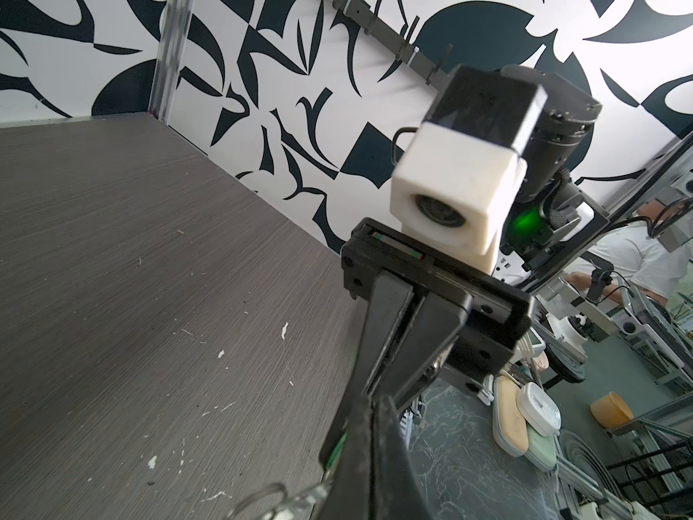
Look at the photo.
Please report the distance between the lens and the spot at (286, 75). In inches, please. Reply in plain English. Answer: It's 26.6 inches away.
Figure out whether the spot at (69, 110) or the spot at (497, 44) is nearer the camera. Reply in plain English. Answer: I'd say the spot at (497, 44).
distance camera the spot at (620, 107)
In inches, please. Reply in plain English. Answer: Maybe 19.9 inches.
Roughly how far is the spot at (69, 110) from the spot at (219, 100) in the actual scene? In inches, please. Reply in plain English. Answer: Estimated: 11.2 inches.
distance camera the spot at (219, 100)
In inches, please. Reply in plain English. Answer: 29.7 inches.
